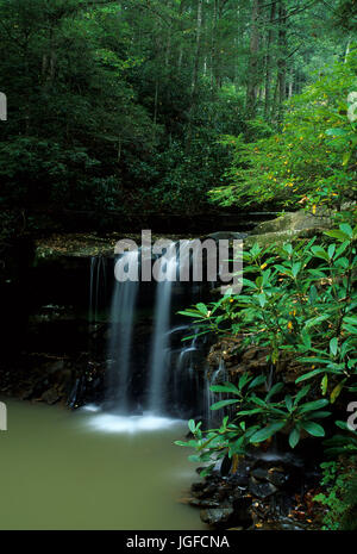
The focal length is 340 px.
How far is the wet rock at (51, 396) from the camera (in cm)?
577.3
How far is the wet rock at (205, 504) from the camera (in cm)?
312.4
